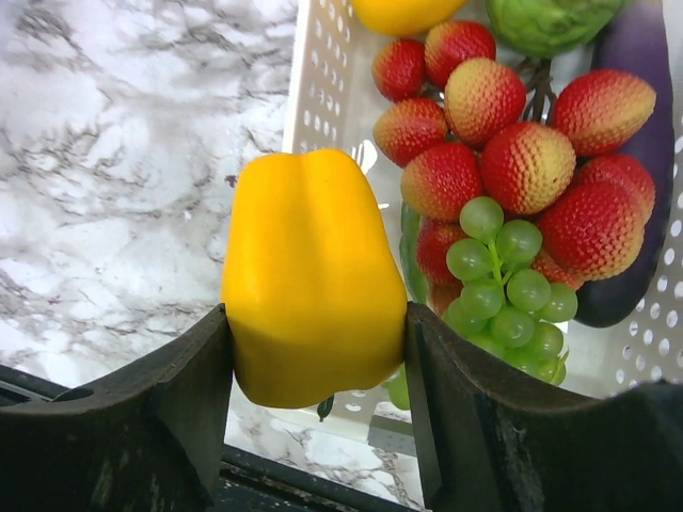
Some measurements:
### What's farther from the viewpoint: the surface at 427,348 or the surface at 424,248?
surface at 424,248

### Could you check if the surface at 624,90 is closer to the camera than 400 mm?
Yes

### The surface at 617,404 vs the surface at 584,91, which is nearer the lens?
surface at 617,404

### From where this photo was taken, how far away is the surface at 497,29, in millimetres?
210

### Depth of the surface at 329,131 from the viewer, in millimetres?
253

